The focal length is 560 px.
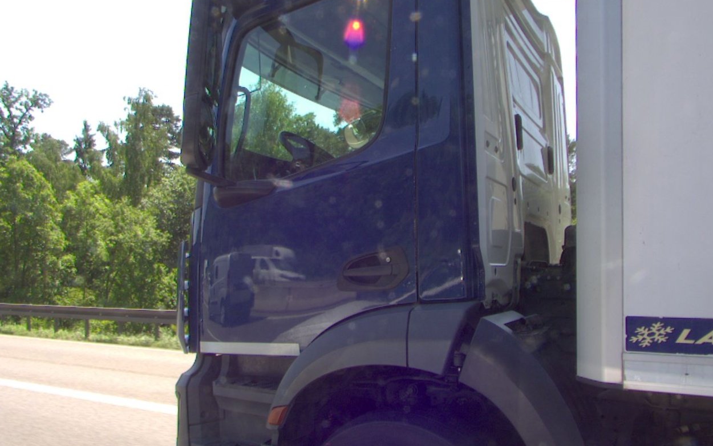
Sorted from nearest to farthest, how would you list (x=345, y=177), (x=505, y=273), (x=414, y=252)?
(x=505, y=273) < (x=414, y=252) < (x=345, y=177)

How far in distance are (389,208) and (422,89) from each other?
0.45m

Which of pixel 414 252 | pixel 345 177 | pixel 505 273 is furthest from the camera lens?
pixel 345 177

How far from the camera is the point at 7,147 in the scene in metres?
51.5

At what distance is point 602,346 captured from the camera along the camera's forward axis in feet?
7.86

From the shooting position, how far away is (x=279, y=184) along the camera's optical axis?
2.42 metres

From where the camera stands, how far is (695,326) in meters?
1.51

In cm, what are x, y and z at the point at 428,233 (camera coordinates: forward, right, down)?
(205, 26, 4)

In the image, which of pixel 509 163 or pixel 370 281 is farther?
pixel 370 281

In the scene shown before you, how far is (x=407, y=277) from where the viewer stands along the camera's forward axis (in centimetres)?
207

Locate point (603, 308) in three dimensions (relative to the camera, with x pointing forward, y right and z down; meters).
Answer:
(2.46, 1.08, 0.36)

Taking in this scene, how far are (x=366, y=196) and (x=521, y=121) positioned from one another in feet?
2.00

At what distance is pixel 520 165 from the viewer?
6.71 feet

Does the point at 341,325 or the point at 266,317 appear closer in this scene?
the point at 341,325

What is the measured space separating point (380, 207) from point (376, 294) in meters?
0.32

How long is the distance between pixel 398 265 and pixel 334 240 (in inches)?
11.1

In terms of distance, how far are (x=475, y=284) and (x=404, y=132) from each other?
0.74 meters

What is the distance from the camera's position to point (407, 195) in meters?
2.09

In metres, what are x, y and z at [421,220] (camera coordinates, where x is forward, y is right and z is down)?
(2.07, 0.24, -0.01)

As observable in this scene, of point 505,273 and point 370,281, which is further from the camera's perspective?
point 370,281

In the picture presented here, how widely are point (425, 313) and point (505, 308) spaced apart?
0.99 feet

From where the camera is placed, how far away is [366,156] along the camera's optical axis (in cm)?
242

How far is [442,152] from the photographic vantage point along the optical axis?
2.05 meters
